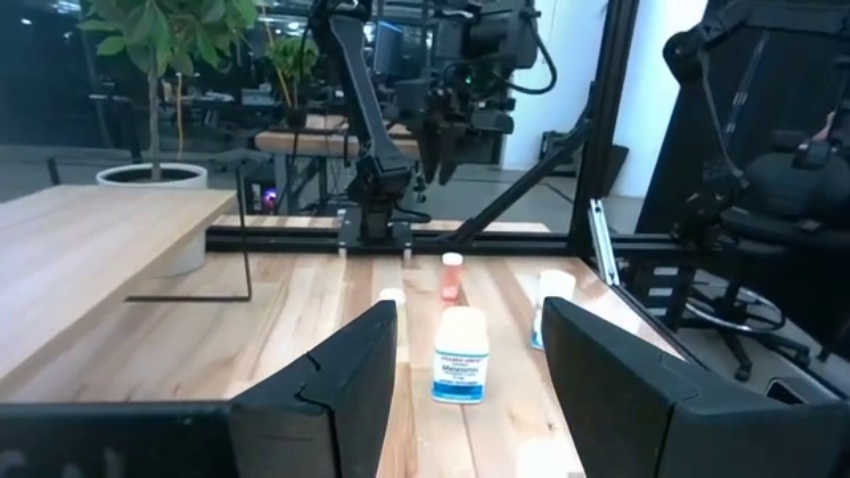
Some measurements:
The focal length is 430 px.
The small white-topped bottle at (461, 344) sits 0.281 m from the gripper's fingertips.
